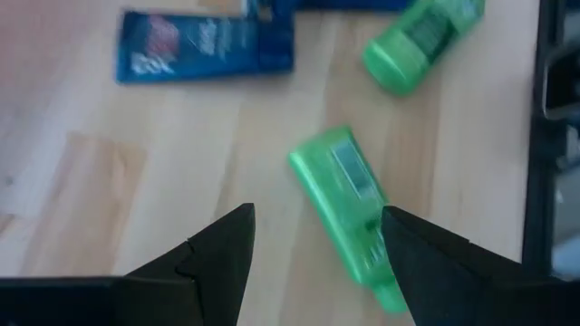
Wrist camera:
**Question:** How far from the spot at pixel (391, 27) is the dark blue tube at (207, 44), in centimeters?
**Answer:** 10.5

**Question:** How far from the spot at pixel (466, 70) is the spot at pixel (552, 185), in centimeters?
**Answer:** 9.3

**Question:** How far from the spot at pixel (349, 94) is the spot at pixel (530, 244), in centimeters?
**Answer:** 14.8

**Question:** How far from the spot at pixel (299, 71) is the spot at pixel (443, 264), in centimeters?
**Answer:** 14.1

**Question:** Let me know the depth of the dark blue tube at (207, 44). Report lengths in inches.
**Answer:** 6.2

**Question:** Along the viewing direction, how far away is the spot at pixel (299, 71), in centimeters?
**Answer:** 18.1

